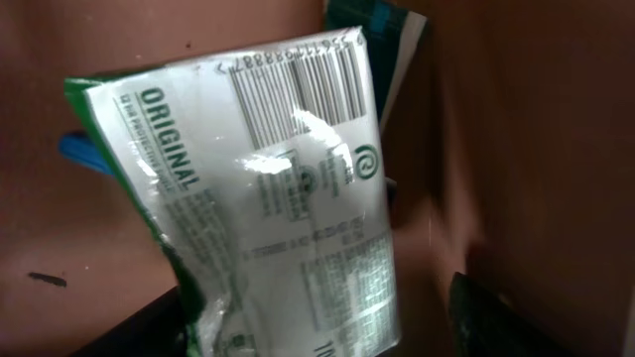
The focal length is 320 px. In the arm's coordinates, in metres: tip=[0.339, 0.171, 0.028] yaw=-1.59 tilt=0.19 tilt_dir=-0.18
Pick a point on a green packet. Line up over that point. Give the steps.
Green packet: at (234, 134)
Going straight down, the gripper lands at: (313, 295)
Error right in the picture ≈ -0.016 m
Error up in the picture ≈ 0.050 m
Picture right, in the arm's axes = (cos(yaw), sin(yaw)) = (cos(-1.59), sin(-1.59)) = (-0.019, -1.000)
Picture up, in the arm's axes = (-sin(yaw), cos(yaw)) = (1.000, -0.019)
Move = error right × picture right + error up × picture up = -0.016 × (-0.019, -1.000) + 0.050 × (1.000, -0.019) = (0.050, 0.015) m
Target = tip + move = (0.339, 0.171) + (0.050, 0.015) = (0.389, 0.186) m
Length of the move = √(0.050² + 0.015²) = 0.052 m
Already lined up (within 0.02 m)? 0.052 ≥ 0.02, so no
